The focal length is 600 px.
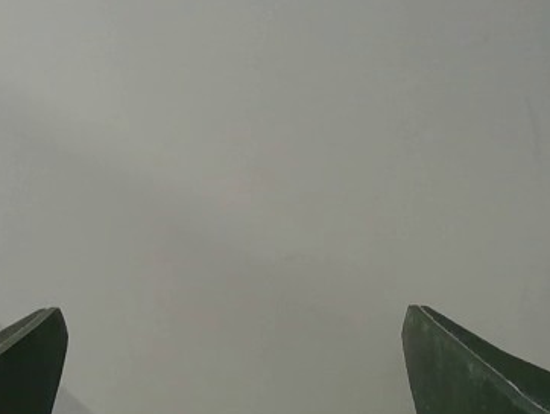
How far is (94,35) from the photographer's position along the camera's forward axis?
1.044ft

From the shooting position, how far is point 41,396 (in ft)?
0.427

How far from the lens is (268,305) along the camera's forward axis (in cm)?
39.5

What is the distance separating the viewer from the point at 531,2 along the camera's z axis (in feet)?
0.732

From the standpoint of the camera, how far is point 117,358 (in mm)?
550

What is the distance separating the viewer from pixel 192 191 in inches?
14.13

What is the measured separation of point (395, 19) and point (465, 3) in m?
0.028

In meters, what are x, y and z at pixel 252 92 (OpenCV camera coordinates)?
(-0.011, -0.056, 0.298)

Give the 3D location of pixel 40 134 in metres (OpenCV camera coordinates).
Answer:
(-0.154, -0.047, 0.389)

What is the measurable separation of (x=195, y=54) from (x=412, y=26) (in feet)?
0.354

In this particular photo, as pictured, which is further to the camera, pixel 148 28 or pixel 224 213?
pixel 224 213

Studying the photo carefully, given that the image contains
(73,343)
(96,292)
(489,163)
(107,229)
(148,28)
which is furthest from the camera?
(73,343)

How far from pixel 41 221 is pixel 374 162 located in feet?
0.925

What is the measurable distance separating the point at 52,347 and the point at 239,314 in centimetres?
28.1

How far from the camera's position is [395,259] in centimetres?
32.3

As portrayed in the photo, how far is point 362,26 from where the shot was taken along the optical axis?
0.256m

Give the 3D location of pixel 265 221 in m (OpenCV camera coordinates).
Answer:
(-0.006, 0.009, 0.348)

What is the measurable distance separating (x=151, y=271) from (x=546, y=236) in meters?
0.267

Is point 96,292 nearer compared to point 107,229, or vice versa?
point 107,229

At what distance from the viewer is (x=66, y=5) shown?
0.314m

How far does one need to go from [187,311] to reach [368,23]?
0.866 feet

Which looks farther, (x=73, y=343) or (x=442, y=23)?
(x=73, y=343)

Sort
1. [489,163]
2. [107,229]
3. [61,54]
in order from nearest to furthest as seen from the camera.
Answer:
[489,163]
[61,54]
[107,229]
